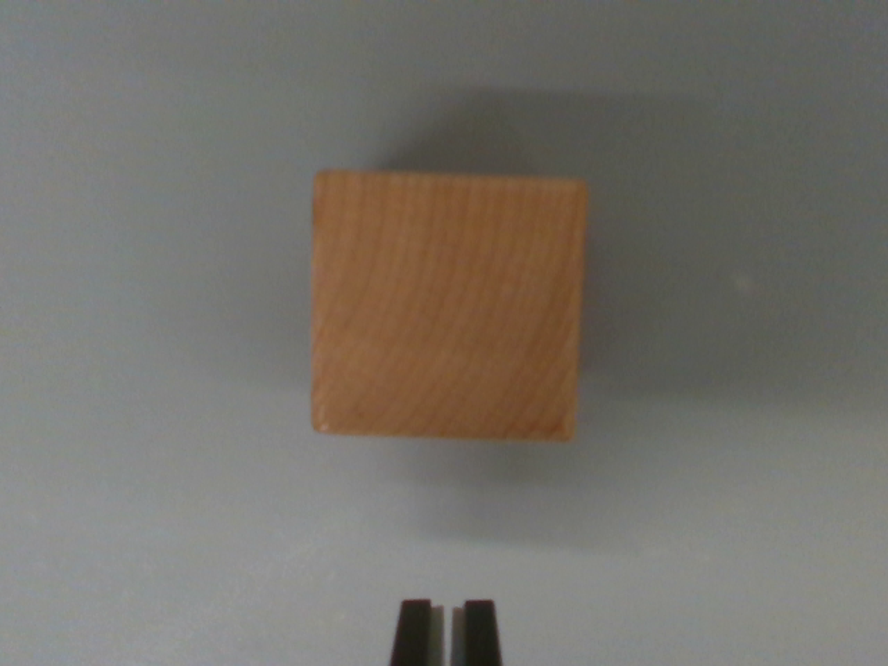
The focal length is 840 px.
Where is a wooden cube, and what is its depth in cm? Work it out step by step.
Position in the image: (448, 276)
Edge pixels: (313, 301), (580, 310)
Apparent size = sqrt((580 - 313)^2 + (310 - 301)^2) = 267 px
Real size: about 4.3 cm
Depth = focal length * real size / apparent size = 840 * 4.3 / 267 = 13.5 cm
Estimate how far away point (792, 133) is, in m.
0.175
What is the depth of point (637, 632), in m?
0.186
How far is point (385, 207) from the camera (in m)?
0.135
